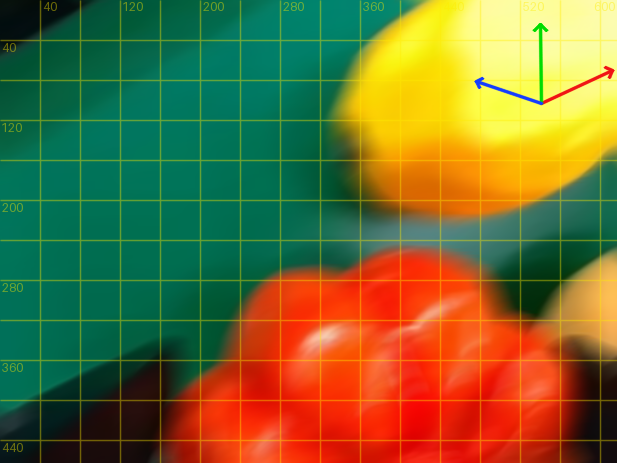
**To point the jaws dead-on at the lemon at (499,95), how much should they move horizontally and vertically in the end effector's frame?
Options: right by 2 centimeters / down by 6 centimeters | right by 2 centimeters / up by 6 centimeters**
right by 2 centimeters / up by 6 centimeters

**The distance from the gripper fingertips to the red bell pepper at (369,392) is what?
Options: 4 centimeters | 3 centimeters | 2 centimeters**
4 centimeters

